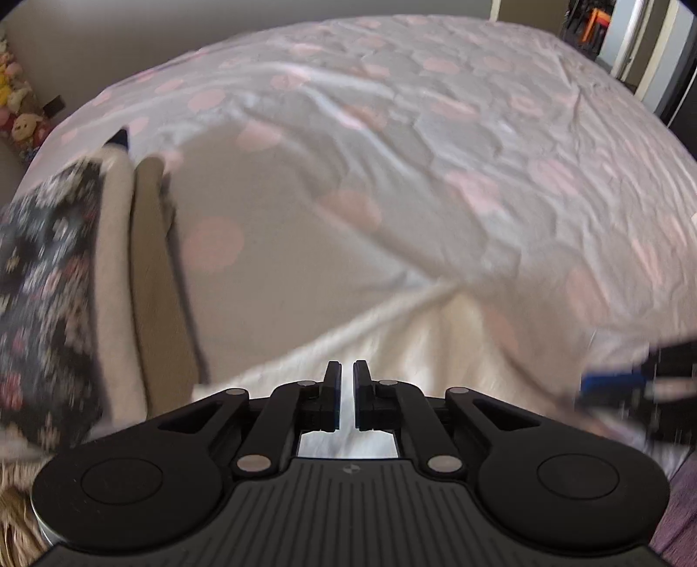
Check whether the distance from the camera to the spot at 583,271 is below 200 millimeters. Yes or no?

No.

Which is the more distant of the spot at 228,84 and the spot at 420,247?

The spot at 228,84.

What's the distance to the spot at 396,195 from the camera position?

Around 340 millimeters.

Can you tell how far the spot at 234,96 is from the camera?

Around 448 millimeters.

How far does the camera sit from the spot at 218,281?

Around 293 millimeters.

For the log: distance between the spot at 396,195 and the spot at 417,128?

Around 139 millimeters.

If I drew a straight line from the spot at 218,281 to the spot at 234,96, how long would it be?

Around 358 millimeters.

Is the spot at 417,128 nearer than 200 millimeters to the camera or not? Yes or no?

No.

